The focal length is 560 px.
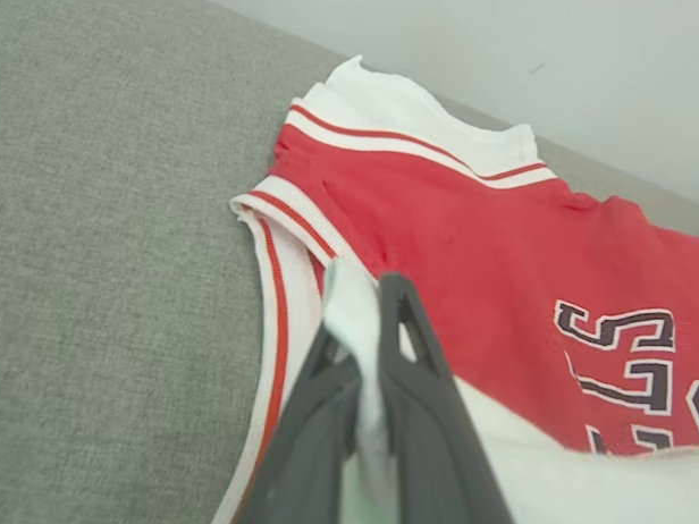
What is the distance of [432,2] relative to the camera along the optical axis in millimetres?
524

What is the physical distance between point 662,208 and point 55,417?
42.9 centimetres

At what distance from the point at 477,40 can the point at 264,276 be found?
445mm

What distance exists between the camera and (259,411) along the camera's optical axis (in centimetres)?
16.8

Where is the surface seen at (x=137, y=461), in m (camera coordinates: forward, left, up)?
(0.149, 0.057, -0.054)

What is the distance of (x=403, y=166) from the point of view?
0.895 feet

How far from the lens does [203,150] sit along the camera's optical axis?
9.27 inches

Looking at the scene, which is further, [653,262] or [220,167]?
[653,262]

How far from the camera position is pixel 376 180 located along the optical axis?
0.26 m

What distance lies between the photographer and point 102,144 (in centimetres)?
21.6

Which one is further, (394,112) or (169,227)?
(394,112)

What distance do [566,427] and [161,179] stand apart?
18.1 centimetres

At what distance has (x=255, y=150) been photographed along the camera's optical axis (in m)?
0.25

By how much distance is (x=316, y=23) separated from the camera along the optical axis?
536 mm

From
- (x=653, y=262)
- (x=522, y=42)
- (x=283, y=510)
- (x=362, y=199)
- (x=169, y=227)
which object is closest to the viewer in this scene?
(x=283, y=510)

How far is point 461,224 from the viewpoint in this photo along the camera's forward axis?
0.26 meters

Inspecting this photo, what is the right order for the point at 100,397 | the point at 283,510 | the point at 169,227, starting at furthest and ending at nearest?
the point at 169,227 → the point at 100,397 → the point at 283,510

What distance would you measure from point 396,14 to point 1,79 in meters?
0.40

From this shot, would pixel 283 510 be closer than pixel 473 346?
Yes

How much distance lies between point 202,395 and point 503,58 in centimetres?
51.0

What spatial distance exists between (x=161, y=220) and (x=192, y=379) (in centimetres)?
6.4

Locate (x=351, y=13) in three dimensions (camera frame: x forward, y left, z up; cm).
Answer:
(52.9, -0.2, 23.6)

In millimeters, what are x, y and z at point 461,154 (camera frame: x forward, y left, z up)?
(311, -63, 60)
